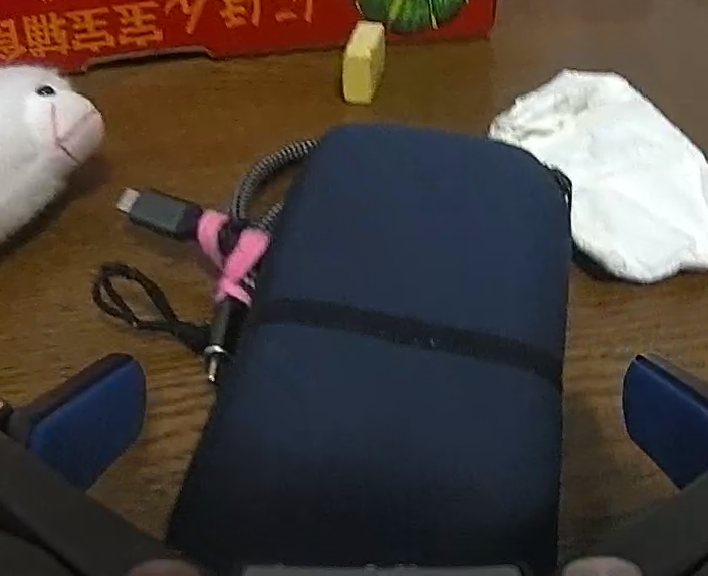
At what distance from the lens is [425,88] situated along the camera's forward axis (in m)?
0.301

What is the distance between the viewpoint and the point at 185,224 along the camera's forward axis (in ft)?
0.687

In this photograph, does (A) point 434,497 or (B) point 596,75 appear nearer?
(A) point 434,497

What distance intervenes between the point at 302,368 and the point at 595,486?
7.4 cm

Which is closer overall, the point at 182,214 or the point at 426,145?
the point at 426,145

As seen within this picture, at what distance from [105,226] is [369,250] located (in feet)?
0.380

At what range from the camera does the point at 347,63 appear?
28.1 centimetres

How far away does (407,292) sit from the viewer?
15.8 centimetres

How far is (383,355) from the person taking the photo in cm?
14.8

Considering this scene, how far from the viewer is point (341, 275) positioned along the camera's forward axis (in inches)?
6.36

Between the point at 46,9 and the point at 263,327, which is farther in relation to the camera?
the point at 46,9

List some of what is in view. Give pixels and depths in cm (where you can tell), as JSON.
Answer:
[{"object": "red cardboard box", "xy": [149, 9], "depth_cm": 30.2}, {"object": "yellow block", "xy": [365, 64], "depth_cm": 28.1}, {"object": "pink tie", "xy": [209, 230]}, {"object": "navy pouch", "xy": [410, 291], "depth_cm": 15.8}, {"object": "white cloth bag", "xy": [631, 190], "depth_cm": 22.6}]

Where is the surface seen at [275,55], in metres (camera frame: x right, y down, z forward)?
(-0.036, -0.104, 0.326)

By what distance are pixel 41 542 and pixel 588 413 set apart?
14.1 centimetres

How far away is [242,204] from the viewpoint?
0.756ft

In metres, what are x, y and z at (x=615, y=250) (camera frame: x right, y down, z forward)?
(0.075, -0.009, 0.208)

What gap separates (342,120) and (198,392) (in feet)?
0.448

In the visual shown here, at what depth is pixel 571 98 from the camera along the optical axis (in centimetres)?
26.3
